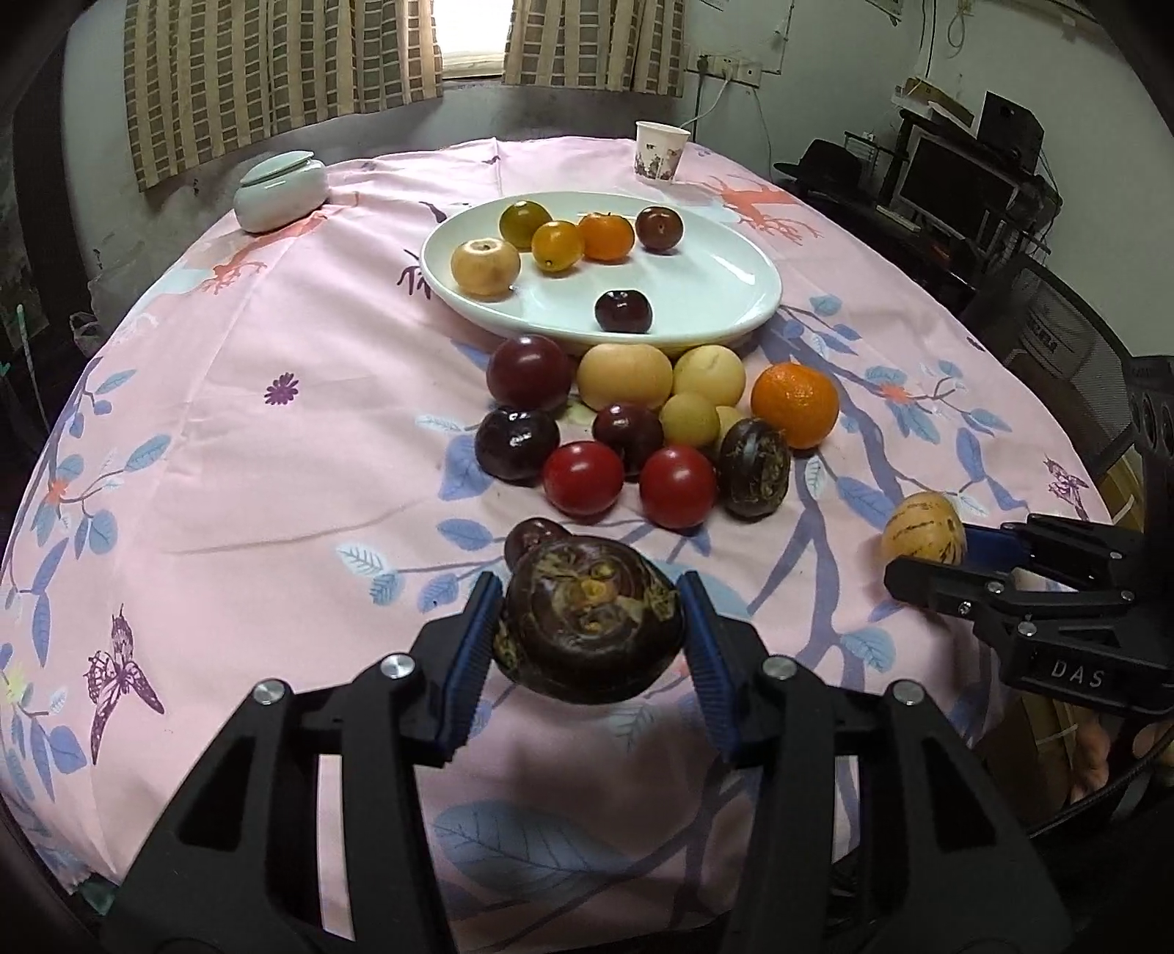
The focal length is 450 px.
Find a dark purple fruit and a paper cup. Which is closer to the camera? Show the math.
Dark purple fruit: pixel (515, 442), depth: about 18.2 cm
Paper cup: pixel (658, 144), depth: about 46.3 cm
Depths: 18.2 < 46.3
Answer: dark purple fruit
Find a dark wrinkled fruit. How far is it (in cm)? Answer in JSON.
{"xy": [588, 630], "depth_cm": 9.7}
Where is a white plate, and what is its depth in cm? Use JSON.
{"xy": [715, 286], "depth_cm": 31.7}
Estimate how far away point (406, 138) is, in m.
0.90
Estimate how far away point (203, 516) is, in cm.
16.5
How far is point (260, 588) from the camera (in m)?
0.15
